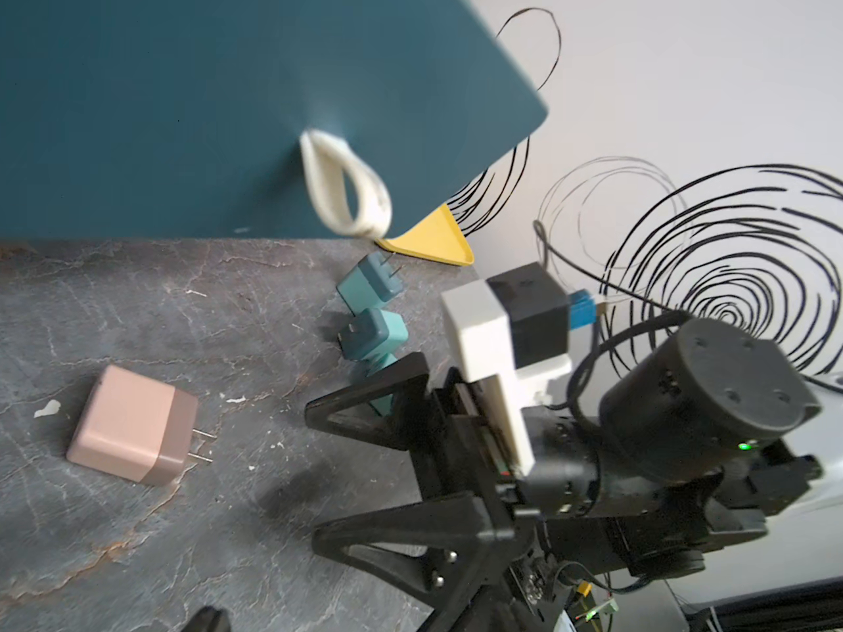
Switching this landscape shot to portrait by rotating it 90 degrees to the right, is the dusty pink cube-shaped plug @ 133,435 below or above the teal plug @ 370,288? above
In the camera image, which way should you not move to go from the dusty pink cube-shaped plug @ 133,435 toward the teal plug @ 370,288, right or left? left
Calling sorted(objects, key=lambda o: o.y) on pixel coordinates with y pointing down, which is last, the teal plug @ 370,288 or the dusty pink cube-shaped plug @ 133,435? the dusty pink cube-shaped plug
